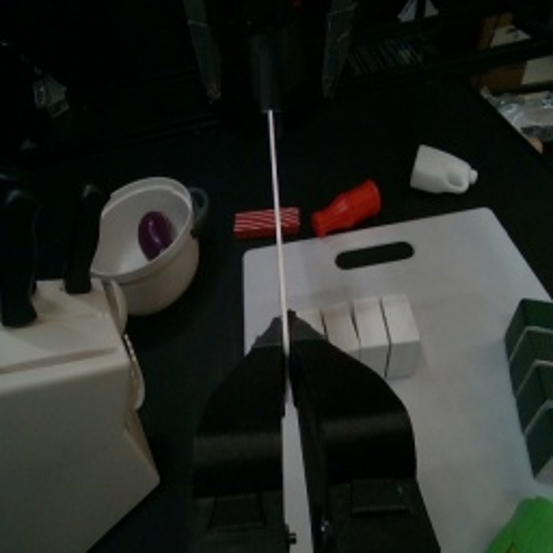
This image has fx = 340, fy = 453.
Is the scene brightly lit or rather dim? The scene is rather dim, with much of the background in deep shadow.
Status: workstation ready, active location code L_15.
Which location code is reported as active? The active location code is L_15.
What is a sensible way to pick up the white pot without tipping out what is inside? Grip it securely and keep it level while lifting so the purple object stays inside.
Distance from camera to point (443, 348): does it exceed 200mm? yes
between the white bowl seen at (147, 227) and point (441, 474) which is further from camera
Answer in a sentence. That would be the white bowl seen at (147, 227).
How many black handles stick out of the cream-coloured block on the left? Two black handles stick out of the block.
